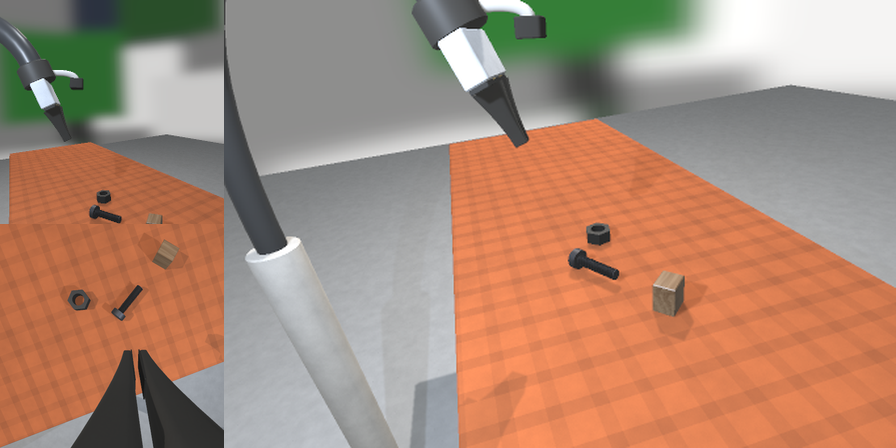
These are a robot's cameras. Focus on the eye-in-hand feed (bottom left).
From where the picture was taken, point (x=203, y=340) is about 31cm away.
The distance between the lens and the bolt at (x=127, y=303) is 29cm.
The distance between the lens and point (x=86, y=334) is 32cm.
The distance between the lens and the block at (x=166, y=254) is 26cm.
